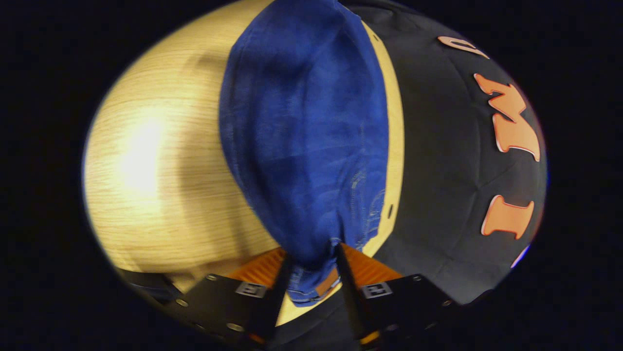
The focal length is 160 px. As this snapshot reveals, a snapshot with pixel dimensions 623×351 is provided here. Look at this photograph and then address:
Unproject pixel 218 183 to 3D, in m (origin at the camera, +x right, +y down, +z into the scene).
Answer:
(-0.062, 0.003, 0.089)

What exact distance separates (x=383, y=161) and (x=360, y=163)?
11.7 cm

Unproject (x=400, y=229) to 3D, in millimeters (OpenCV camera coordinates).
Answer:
(363, 234, 541)

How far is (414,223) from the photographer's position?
0.49 m

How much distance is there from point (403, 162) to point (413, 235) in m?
0.34

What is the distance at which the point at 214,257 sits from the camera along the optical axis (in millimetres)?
87

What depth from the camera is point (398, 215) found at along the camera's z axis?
0.55m

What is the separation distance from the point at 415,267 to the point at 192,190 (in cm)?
73.5

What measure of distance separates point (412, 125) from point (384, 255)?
62.3cm

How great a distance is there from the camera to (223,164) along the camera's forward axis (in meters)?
0.09

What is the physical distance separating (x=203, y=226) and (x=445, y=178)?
2.041 feet

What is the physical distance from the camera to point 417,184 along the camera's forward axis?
48.4 centimetres

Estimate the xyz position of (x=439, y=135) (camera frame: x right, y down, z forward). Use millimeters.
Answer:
(449, -175, 391)

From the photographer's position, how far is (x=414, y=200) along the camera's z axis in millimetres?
494

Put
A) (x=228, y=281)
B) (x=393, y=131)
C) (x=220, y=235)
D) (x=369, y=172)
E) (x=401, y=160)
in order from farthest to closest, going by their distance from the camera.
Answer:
(x=401, y=160), (x=393, y=131), (x=369, y=172), (x=220, y=235), (x=228, y=281)

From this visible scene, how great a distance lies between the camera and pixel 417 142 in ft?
1.53

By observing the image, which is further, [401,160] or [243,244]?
[401,160]

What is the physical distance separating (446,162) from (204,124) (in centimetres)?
61.7

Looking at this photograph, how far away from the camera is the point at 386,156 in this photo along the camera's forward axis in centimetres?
29.6

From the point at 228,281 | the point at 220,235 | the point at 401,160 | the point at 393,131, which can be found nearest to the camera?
the point at 228,281

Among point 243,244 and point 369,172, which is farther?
point 369,172

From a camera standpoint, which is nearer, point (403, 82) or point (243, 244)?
point (243, 244)

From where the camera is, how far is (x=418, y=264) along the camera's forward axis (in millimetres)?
433
